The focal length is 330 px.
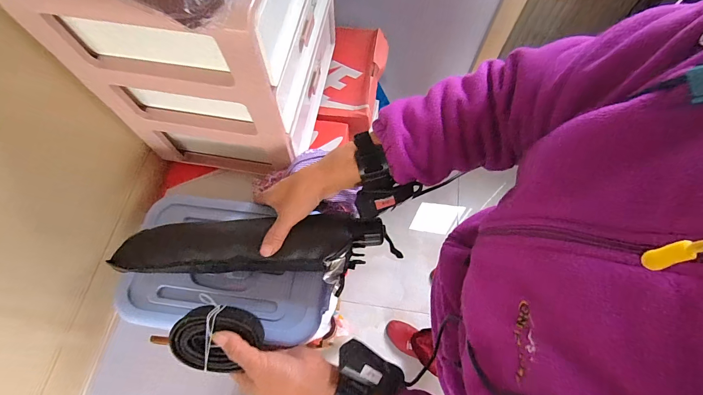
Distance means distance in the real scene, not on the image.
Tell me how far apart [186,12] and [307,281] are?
341 millimetres

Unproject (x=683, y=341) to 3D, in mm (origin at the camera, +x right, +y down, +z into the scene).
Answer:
(155, 67, 155)

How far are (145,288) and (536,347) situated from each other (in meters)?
0.468

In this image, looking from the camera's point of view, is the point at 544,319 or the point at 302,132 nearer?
the point at 544,319

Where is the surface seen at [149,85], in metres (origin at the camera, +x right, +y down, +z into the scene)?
(-0.233, -0.129, 0.384)

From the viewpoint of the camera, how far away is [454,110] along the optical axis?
1.168 ft

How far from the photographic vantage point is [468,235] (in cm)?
46.6

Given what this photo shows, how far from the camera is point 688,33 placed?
20.6 centimetres

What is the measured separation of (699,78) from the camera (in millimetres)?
179

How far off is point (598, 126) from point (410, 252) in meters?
1.271

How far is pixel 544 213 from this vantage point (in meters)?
0.243

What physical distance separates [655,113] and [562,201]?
72 mm

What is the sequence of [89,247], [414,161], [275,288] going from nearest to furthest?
[414,161] < [275,288] < [89,247]

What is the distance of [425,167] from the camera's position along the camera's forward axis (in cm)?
38.1

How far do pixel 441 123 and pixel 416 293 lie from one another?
1.168 meters

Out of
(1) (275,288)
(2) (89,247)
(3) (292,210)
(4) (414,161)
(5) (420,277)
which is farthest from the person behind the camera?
(5) (420,277)

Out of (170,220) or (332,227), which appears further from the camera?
(170,220)

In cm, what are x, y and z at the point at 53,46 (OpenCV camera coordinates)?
(-31.0, -15.7, 34.5)

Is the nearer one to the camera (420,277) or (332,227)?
(332,227)

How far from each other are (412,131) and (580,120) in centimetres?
15.8

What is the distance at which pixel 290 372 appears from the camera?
0.368 m

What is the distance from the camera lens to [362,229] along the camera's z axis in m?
0.434

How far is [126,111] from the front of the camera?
17.66 inches
